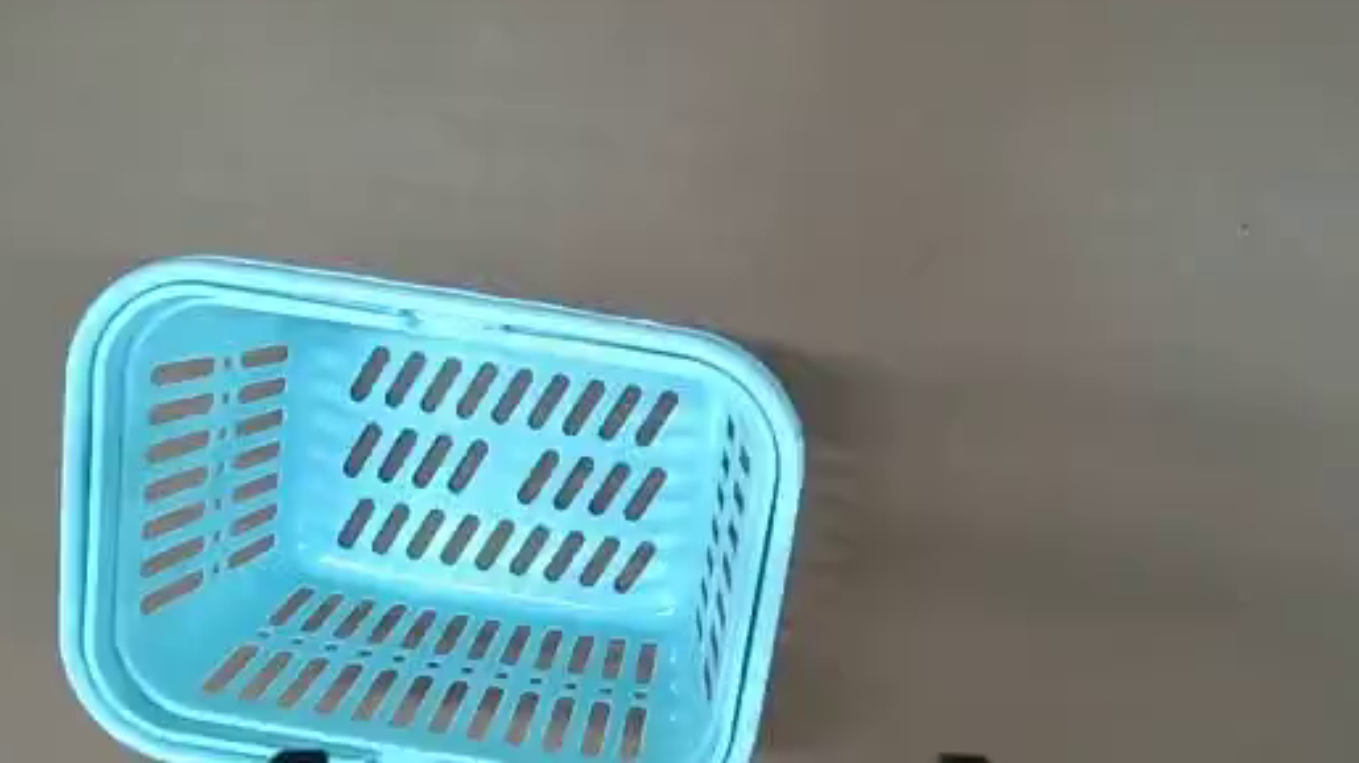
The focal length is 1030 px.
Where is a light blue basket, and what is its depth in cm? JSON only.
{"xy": [457, 542], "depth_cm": 63.5}
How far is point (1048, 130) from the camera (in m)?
0.577
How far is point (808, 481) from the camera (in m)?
0.620
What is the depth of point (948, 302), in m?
0.597
